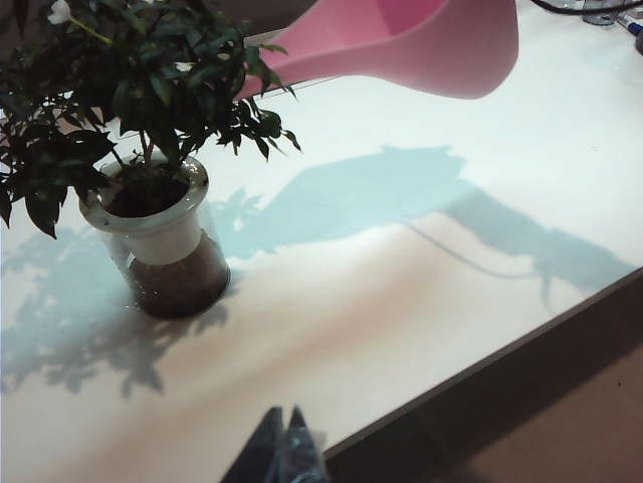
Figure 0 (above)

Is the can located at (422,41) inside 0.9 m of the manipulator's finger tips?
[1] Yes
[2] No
[1]
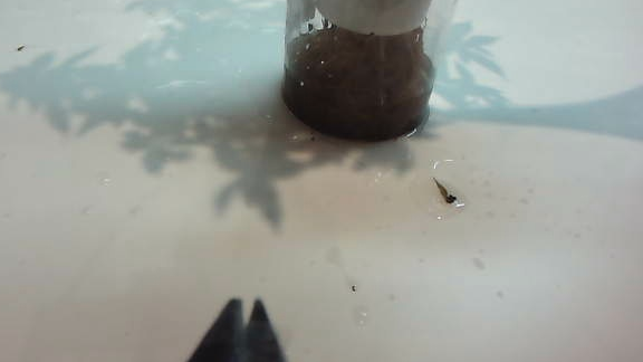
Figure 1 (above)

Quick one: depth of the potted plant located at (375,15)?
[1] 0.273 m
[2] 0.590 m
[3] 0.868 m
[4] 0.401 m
[1]
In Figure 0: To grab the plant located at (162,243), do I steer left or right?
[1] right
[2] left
[2]
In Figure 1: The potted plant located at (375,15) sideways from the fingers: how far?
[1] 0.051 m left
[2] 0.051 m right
[2]
